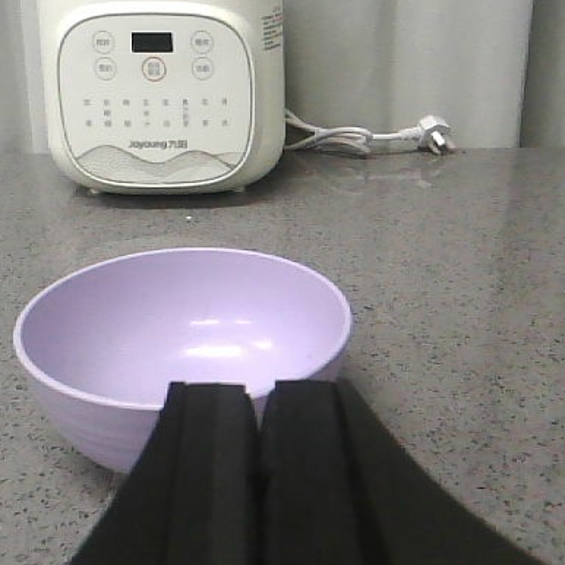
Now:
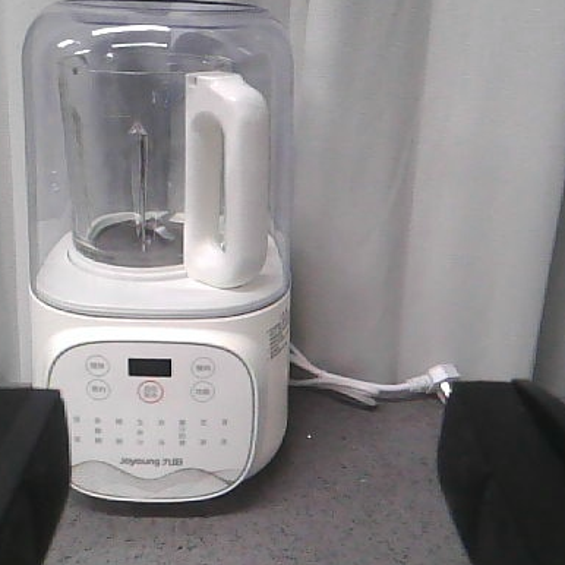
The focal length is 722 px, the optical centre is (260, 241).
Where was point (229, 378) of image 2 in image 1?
[227, 54]
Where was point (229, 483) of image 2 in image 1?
[231, 167]
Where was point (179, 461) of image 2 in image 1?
[184, 143]
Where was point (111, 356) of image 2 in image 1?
[116, 31]
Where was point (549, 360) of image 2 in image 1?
[535, 116]
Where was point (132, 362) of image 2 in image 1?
[135, 36]
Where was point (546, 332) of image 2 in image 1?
[532, 87]
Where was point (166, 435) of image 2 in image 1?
[170, 116]
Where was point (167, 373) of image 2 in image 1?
[169, 49]
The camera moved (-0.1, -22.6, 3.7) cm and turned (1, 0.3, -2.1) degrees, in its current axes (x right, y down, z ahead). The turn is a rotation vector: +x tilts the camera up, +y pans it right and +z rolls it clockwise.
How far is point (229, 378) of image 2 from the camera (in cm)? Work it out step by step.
In image 1: (227, 54)
Lens distortion: small
Without the rotation = (227, 54) rotated by (-1, -0.3, 2.1) degrees = (230, 66)
Parallax in y = 66 - 378 = -312 px
Pixels from centre = 66 - 241 = -175 px
Depth = (focal length · move down - pixels from centre · move ahead) / parallax = (722 · (-22.6) - (-175) · 3.7) / (-312) = (-16317.2 - (-647.5)) / (-312) = -15669.7 / (-312) = 50.2 cm
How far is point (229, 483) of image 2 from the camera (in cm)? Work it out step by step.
In image 1: (231, 167)
Lens distortion: small
Without the rotation = (231, 167) rotated by (-1, -0.3, 2.1) degrees = (230, 179)
Parallax in y = 179 - 483 = -304 px
Pixels from centre = 179 - 241 = -62 px
Depth = (focal length · move down - pixels from centre · move ahead) / parallax = (722 · (-22.6) - (-62) · 3.7) / (-304) = (-16317.2 - (-229.4)) / (-304) = -16087.8 / (-304) = 52.9 cm
